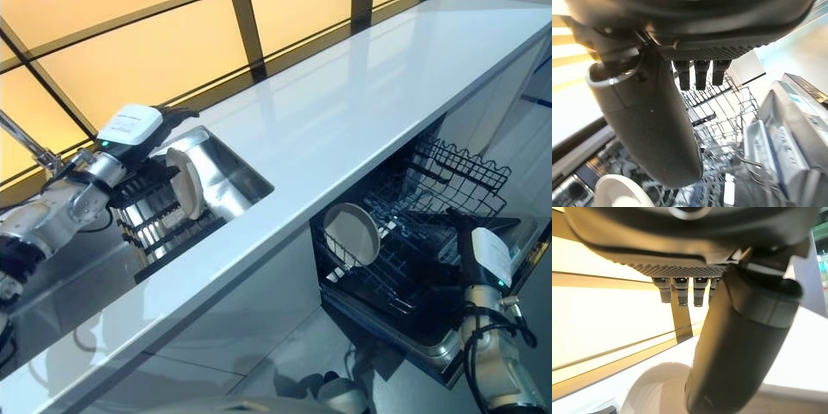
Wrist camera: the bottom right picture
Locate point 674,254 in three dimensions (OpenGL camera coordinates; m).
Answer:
(-0.010, 0.028, -0.059)

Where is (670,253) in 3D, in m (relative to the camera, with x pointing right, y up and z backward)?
(-0.011, 0.028, -0.058)

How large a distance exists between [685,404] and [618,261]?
0.102 m

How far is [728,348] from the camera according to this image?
0.063 meters

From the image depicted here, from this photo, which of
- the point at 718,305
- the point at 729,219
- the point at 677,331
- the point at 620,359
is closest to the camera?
the point at 729,219

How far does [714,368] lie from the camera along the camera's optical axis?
2.77 inches

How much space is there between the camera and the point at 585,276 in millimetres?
402

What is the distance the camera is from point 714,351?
6.8cm

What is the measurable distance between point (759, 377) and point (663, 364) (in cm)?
16.0

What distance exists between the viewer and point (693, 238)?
4.8 centimetres

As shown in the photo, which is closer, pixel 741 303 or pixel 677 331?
pixel 741 303

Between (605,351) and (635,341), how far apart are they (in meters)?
0.109

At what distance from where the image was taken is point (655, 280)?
0.117 metres

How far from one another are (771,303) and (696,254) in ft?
0.125

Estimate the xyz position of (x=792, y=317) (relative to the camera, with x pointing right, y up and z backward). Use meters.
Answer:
(0.044, 0.000, -0.060)

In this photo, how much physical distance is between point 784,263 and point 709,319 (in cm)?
4.0

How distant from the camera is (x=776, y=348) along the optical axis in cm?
6.4

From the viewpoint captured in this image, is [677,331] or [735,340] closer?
[735,340]

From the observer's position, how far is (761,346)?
2.38 inches

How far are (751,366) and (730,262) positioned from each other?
0.051 metres

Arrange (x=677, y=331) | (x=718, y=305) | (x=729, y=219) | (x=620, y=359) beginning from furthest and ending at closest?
(x=677, y=331) > (x=620, y=359) > (x=718, y=305) > (x=729, y=219)

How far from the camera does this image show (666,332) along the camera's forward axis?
678 mm
